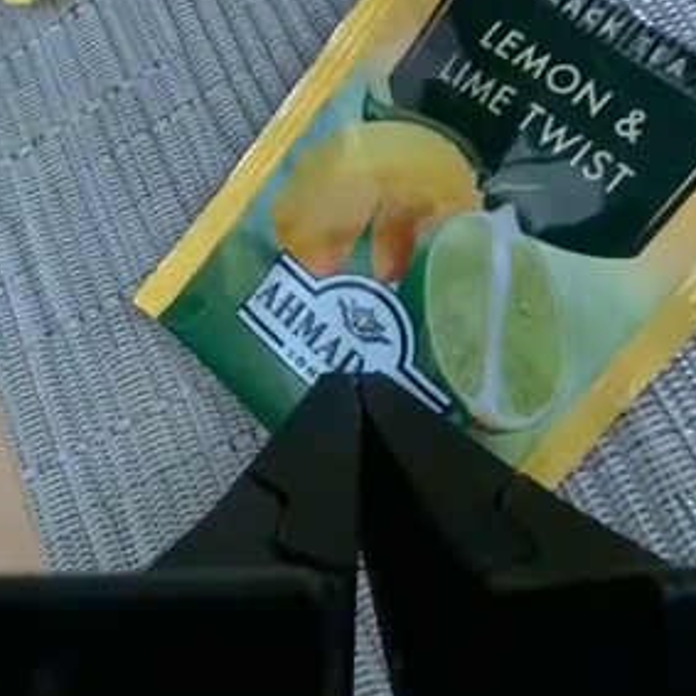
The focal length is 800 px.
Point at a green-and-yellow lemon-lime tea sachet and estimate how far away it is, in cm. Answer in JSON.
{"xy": [517, 188], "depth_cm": 10.2}
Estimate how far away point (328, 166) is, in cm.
11.2
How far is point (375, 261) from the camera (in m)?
0.107
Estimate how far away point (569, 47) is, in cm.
10.2
